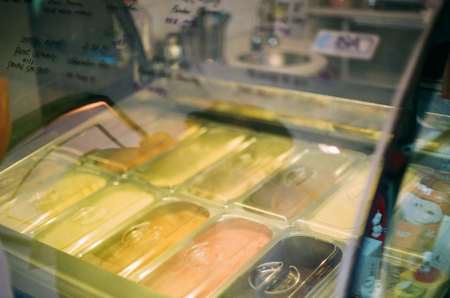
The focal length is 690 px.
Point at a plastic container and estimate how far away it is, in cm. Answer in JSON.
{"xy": [147, 236], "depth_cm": 182.6}
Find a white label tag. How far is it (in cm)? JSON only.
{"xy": [346, 44], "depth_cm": 184.8}
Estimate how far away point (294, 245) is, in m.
1.731
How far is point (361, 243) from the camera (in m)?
1.385
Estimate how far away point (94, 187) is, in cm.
202.1
